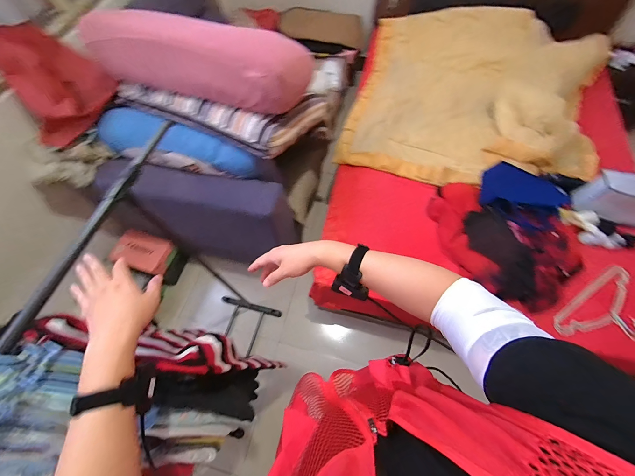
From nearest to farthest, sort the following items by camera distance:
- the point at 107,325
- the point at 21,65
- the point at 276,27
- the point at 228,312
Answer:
1. the point at 107,325
2. the point at 21,65
3. the point at 228,312
4. the point at 276,27

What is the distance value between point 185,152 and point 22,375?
784mm

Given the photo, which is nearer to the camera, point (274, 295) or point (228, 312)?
point (274, 295)

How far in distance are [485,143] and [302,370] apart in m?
1.666

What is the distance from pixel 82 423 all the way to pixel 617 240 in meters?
1.982

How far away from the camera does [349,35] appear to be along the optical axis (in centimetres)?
205.6

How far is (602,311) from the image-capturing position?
3.695 ft

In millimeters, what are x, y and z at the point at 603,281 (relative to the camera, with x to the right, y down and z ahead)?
(1278, 193, 1195)

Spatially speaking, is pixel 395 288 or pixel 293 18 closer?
pixel 395 288

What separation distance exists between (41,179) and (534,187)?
2217 millimetres

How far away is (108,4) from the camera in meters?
1.439

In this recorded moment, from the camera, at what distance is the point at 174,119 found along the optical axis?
962 millimetres

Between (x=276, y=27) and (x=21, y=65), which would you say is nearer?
(x=21, y=65)

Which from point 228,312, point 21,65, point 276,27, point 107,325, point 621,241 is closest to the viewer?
point 107,325

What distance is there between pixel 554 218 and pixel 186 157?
64.49 inches

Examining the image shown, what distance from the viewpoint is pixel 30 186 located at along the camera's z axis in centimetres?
110.3

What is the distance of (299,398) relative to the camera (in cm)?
54.5

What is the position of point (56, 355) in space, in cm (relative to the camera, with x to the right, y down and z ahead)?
(-46.6, 21.1, 47.9)

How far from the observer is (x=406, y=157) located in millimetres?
1444

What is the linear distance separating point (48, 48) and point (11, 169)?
0.493 meters

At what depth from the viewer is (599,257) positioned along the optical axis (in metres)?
1.266

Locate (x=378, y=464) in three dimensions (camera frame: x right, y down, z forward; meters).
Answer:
(0.066, 0.243, 0.287)

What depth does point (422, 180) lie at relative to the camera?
138.6 centimetres
